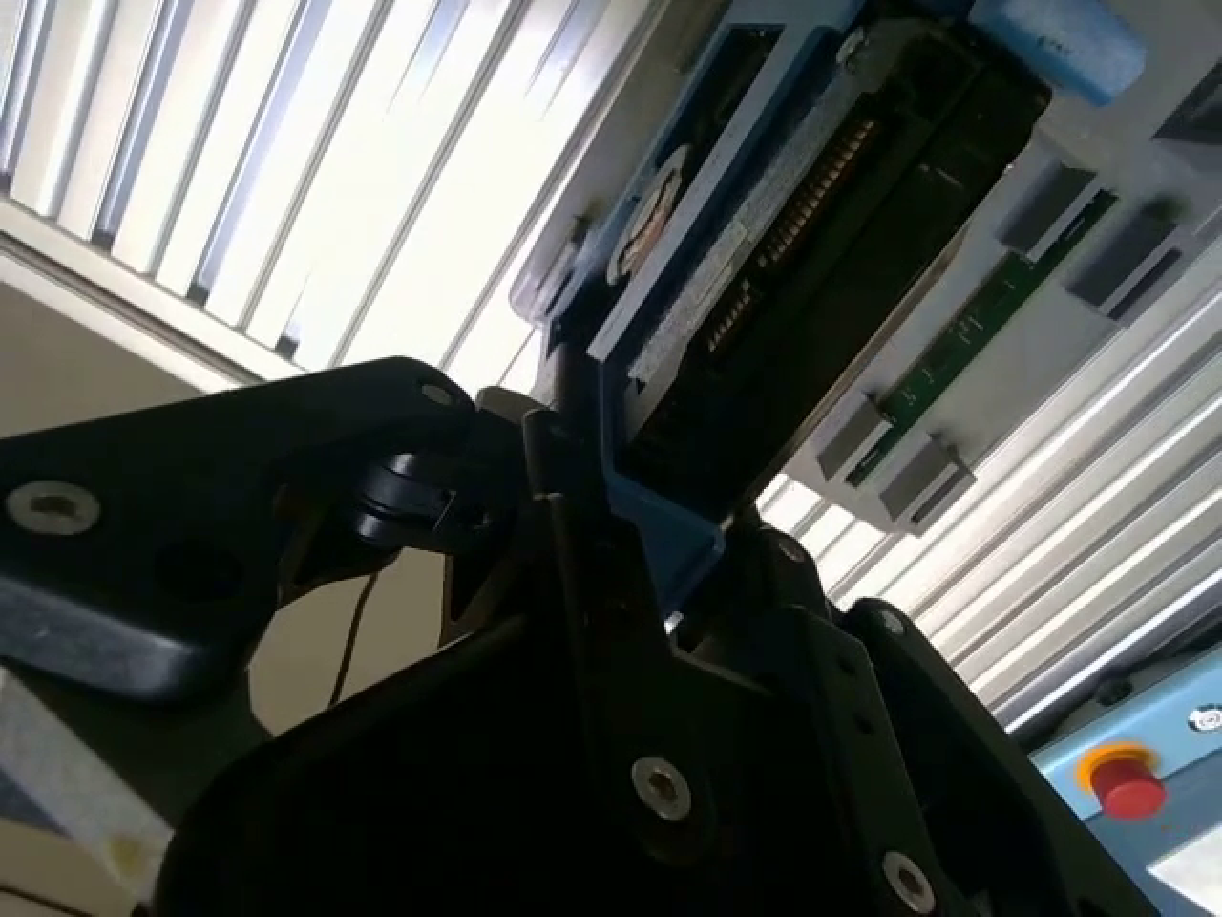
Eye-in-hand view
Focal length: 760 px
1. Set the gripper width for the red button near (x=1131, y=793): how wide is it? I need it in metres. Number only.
0.027
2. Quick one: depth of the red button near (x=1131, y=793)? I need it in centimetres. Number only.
36.0
